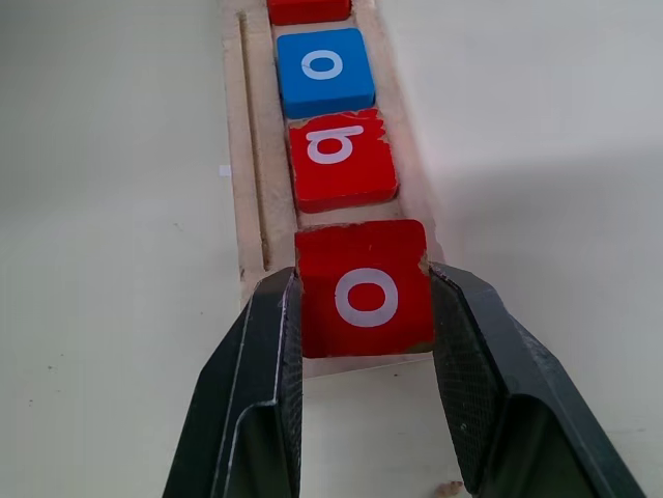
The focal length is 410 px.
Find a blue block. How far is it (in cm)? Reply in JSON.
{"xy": [325, 78], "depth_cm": 13.9}
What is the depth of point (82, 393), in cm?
11.7
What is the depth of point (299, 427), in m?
0.08
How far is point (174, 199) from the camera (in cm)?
13.7
